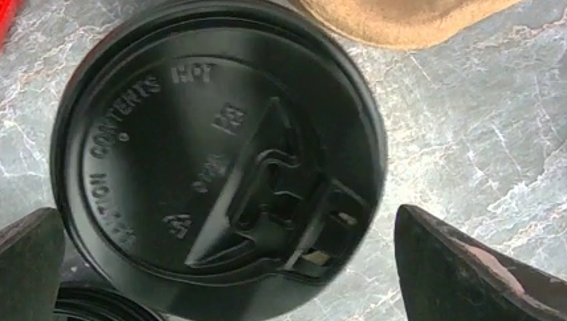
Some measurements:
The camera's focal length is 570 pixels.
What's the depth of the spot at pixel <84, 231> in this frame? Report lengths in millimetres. 142 mm
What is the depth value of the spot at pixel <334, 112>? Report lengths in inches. 6 in
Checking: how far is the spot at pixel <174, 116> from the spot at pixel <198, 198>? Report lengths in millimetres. 22 mm
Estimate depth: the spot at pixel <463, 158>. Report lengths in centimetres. 26 cm
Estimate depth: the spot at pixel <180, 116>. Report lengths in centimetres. 14 cm
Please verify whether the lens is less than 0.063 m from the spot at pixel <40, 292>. nope
